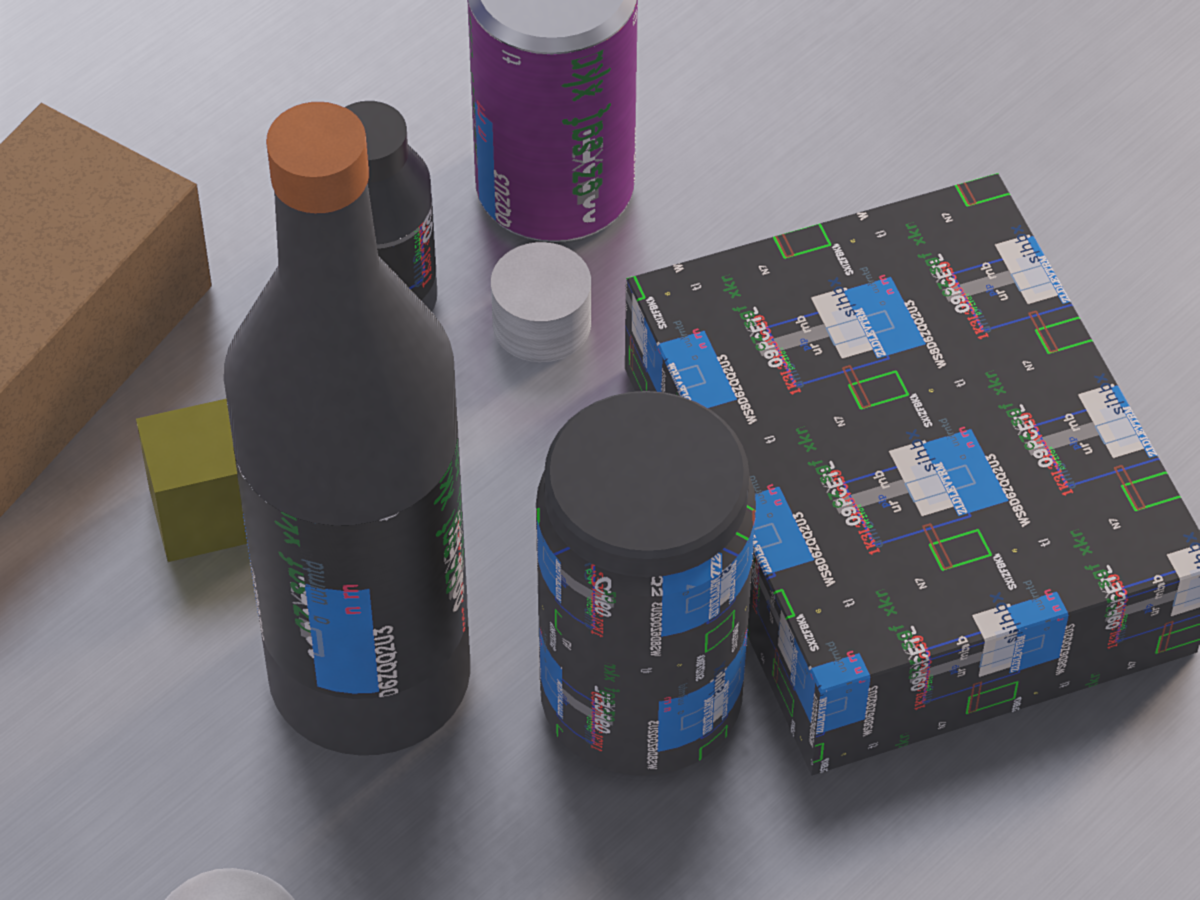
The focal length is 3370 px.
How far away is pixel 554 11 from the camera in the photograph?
128.7cm

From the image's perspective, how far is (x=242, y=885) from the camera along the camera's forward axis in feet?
3.757

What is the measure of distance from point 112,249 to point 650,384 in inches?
8.40

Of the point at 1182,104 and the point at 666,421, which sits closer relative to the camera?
the point at 666,421

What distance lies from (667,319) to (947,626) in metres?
0.170

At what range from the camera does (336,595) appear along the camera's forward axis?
1150 mm

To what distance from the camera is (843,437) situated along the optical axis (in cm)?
124.8

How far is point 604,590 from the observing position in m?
1.130

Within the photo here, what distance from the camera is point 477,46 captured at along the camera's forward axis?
130.3cm

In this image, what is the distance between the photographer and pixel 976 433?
4.098 ft

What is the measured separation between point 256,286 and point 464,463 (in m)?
0.123

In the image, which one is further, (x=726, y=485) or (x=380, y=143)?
(x=380, y=143)

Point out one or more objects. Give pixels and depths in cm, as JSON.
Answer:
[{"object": "bottle", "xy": [348, 462], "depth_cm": 108.6}, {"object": "can", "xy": [553, 113], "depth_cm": 130.9}]

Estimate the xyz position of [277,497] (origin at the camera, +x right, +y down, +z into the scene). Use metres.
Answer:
(-0.107, 0.016, 1.112)

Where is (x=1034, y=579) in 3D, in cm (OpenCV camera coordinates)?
(15.6, 4.7, 121.2)

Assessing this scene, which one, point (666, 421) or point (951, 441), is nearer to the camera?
point (666, 421)

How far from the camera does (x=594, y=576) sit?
1130 millimetres

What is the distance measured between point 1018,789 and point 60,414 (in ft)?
1.290
